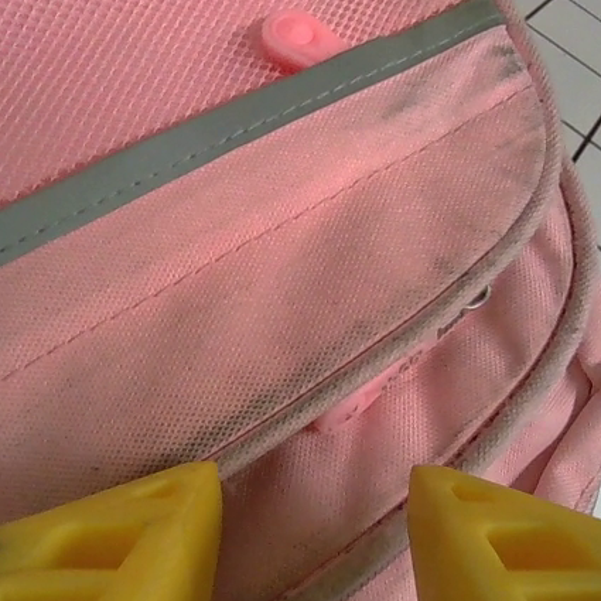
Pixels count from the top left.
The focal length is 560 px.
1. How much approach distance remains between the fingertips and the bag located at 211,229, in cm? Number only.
3
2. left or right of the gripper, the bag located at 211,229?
left
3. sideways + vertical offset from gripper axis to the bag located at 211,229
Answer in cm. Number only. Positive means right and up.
(-2, 4)
